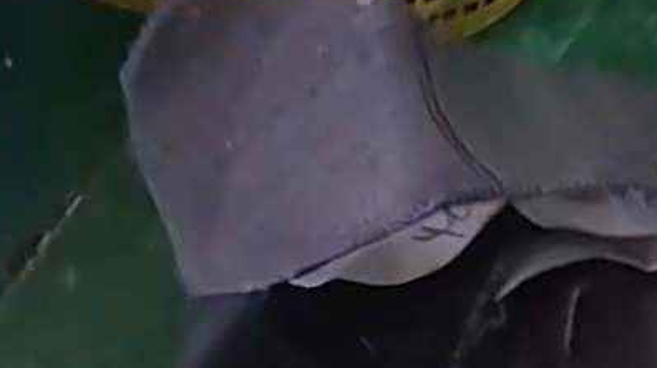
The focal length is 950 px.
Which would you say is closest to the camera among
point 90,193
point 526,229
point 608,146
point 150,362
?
point 526,229

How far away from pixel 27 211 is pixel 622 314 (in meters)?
0.49

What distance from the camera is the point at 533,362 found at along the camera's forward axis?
495 mm

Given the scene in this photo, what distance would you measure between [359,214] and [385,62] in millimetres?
84

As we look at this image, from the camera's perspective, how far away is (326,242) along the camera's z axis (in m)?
0.50

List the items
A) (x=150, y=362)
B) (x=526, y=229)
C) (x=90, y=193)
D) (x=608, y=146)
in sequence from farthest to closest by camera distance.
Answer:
(x=90, y=193) > (x=150, y=362) > (x=608, y=146) > (x=526, y=229)

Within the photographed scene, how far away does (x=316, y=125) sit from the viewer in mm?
517

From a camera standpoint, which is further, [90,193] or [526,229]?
[90,193]

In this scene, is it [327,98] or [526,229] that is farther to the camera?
[327,98]

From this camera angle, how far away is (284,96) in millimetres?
523

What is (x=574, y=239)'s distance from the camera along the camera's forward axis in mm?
478

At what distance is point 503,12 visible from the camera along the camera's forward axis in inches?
31.14

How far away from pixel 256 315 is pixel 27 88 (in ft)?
1.56

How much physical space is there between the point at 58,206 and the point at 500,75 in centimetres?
40.0

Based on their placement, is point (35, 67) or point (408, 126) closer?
point (408, 126)

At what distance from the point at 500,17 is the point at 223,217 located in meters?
0.38

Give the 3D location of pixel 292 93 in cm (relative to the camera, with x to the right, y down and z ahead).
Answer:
(-1.9, -4.9, 52.3)

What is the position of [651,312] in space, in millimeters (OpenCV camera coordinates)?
(175, 70, 512)

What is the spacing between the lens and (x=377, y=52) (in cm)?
51.5

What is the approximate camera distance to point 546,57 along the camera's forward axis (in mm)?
804

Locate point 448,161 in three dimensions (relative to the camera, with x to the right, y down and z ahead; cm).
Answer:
(6.3, -1.2, 49.5)

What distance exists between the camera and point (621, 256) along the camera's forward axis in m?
0.48
